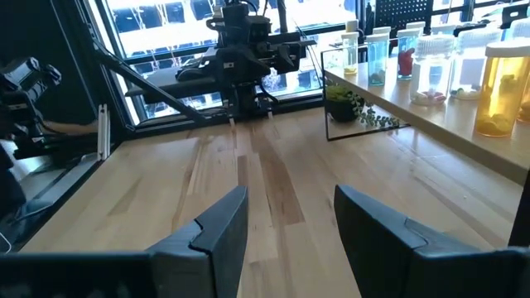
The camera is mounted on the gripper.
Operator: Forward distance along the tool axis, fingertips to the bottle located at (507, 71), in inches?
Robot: about 3.3 inches
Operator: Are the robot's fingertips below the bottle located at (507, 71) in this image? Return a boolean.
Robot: true
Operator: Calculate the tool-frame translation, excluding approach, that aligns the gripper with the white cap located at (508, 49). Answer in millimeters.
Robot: right by 138 millimeters, up by 56 millimeters
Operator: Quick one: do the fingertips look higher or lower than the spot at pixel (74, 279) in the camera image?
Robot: higher
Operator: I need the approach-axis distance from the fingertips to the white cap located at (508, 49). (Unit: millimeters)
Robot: about 82 millimeters
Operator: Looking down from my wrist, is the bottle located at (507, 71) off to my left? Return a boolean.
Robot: false
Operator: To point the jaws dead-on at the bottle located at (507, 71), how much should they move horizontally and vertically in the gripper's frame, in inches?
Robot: right by 5.6 inches, up by 1.7 inches
